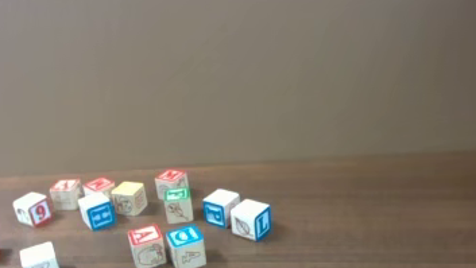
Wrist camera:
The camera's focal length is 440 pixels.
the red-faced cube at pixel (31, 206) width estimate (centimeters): 3.9
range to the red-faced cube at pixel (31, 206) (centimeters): 52.1
